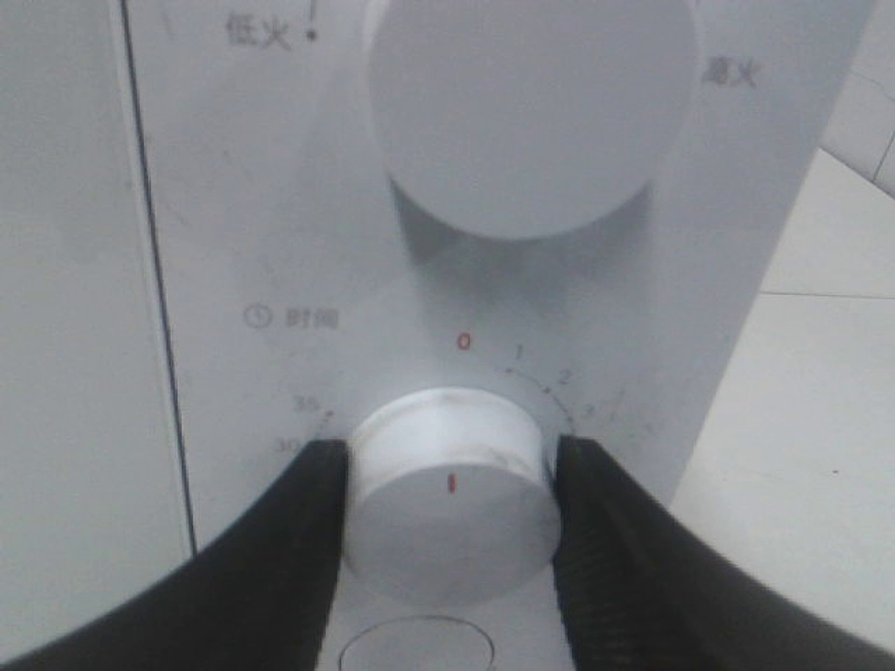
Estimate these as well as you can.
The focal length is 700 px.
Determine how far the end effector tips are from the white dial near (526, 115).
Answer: Approx. 69 mm.
